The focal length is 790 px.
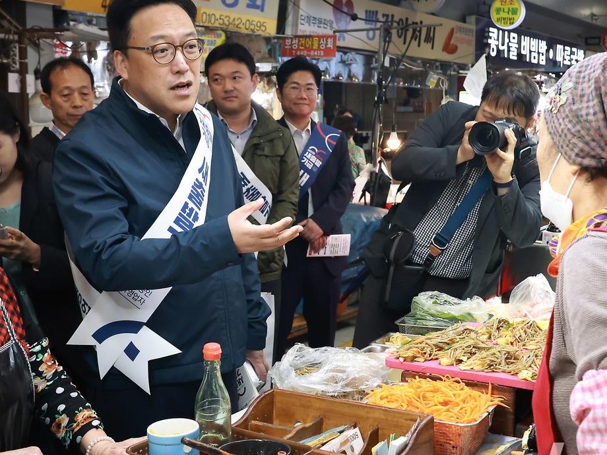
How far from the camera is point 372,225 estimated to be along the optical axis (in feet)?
20.7

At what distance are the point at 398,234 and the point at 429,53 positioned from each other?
7636 millimetres

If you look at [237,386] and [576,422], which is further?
[237,386]

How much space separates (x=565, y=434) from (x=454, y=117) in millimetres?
2179

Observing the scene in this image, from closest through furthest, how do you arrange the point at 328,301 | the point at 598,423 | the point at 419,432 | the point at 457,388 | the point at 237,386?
the point at 598,423 < the point at 419,432 < the point at 457,388 < the point at 237,386 < the point at 328,301

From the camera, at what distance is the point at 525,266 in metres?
3.81

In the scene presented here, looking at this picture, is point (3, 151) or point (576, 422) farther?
point (3, 151)

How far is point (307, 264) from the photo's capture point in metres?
4.21

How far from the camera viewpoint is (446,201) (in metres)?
3.04

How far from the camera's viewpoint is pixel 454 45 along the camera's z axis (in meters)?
10.8

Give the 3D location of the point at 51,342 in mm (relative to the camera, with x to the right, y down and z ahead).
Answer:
(-857, 392, 2701)

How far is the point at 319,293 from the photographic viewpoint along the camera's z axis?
14.1ft

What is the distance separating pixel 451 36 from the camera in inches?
419

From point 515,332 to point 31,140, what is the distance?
205 cm

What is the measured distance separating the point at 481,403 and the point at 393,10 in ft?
26.7

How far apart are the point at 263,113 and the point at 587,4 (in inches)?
497

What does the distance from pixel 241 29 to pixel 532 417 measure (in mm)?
5418

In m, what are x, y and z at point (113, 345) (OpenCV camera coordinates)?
(-0.50, 0.31, 2.11)

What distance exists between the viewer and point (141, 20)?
6.96 ft

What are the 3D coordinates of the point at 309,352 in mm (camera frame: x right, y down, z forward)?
(16, 354, 2219)

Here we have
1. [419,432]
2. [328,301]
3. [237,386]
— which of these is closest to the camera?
[419,432]

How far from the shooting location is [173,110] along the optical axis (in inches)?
84.3

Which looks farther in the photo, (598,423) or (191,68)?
(191,68)
